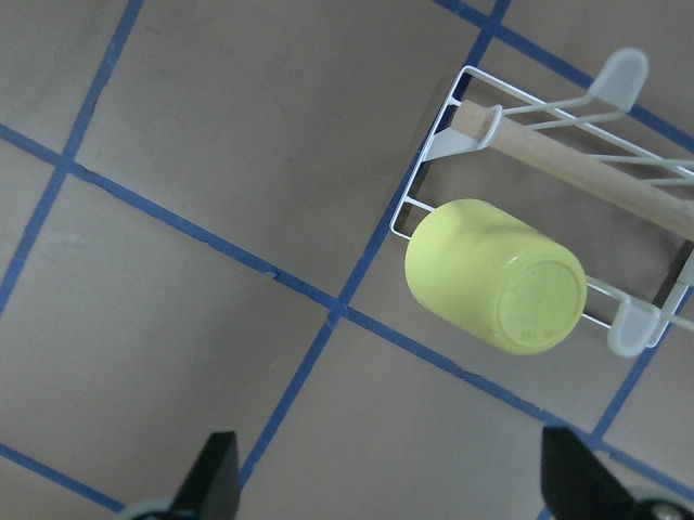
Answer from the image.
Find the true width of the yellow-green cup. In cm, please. 6.3 centimeters.
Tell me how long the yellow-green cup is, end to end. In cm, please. 10.1 centimeters.
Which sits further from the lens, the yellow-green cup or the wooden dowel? The yellow-green cup.
